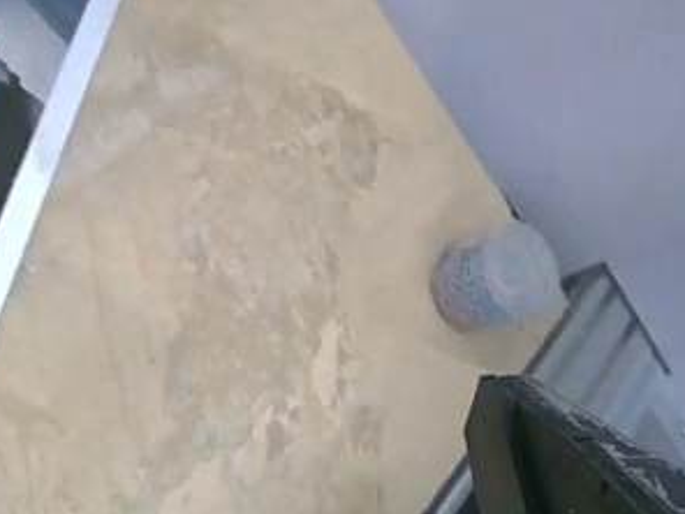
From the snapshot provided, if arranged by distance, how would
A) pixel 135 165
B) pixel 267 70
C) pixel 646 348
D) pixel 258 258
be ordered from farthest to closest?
1. pixel 646 348
2. pixel 267 70
3. pixel 258 258
4. pixel 135 165

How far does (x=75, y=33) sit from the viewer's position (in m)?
0.505

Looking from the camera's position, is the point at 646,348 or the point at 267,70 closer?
the point at 267,70

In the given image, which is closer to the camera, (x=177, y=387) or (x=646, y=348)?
(x=177, y=387)

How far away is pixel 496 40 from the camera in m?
0.698

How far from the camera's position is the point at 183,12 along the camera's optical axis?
1.852 feet

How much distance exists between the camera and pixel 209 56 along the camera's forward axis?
1.862 ft

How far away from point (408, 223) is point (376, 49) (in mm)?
122

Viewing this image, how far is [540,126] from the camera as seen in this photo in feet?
2.361

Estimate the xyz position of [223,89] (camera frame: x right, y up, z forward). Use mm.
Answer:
(-70, 97, 568)

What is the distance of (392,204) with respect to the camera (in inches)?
25.07

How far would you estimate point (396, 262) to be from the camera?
624mm

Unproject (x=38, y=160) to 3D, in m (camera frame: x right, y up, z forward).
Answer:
(-0.148, 0.046, 0.470)

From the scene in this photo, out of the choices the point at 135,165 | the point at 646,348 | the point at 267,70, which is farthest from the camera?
the point at 646,348

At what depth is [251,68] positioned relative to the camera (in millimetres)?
586

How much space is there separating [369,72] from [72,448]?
0.327 m

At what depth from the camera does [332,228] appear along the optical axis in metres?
0.595

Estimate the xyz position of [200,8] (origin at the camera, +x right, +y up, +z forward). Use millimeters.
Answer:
(-84, 145, 573)

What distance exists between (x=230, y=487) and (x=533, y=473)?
390 mm

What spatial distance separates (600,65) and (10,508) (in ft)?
1.519

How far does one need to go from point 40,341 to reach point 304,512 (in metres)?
0.169

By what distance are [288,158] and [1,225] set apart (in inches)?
7.56

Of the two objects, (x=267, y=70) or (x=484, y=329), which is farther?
(x=484, y=329)
